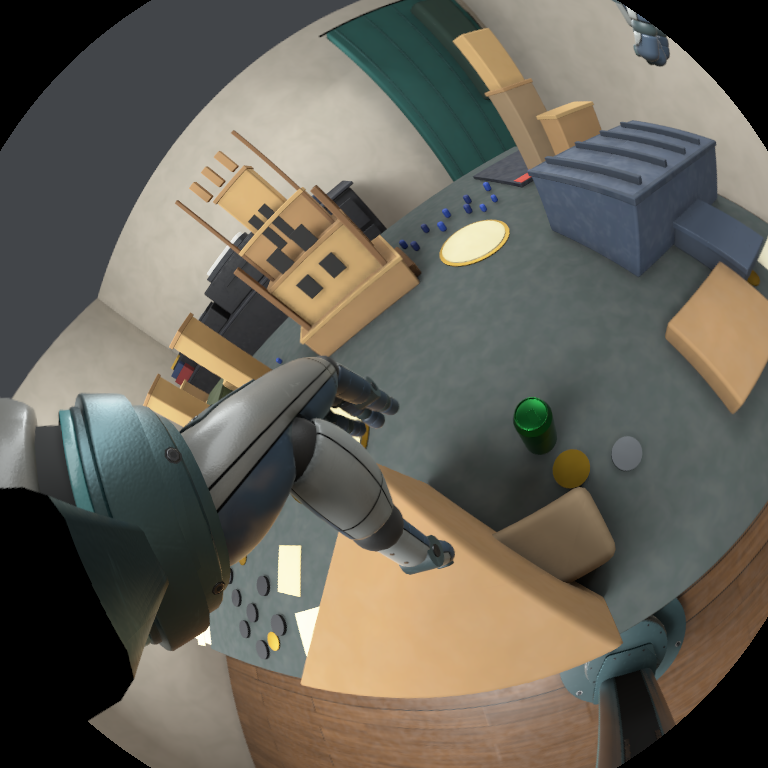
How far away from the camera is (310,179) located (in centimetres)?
234.5

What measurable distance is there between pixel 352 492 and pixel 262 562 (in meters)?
0.961

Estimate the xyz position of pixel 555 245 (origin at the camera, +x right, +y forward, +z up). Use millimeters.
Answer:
(508, 617, 411)

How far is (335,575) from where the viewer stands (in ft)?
1.024

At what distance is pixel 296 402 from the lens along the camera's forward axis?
0.283 ft

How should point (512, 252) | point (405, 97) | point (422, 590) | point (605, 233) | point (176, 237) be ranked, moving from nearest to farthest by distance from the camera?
point (422, 590) < point (605, 233) < point (512, 252) < point (405, 97) < point (176, 237)

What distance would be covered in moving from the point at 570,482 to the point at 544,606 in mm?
268

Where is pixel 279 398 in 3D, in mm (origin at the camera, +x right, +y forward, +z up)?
(-33, 81, -5)

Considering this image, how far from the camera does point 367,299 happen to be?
93.5 cm

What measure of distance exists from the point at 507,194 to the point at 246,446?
1320mm

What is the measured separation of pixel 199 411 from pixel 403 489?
108.5 centimetres

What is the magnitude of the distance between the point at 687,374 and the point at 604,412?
20.7cm

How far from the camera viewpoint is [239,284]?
2177 millimetres

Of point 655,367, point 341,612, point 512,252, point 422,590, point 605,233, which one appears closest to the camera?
point 422,590

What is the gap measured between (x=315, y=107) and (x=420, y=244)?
256.6 centimetres

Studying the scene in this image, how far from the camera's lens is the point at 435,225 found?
1.115m

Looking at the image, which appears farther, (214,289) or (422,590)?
(214,289)

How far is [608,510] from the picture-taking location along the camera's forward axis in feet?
0.977

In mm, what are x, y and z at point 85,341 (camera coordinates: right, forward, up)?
(-3879, 1927, 552)

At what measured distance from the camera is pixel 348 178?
2433mm

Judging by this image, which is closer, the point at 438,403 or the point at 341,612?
the point at 341,612

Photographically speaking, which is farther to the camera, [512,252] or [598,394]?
[512,252]

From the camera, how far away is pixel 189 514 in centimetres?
3.8
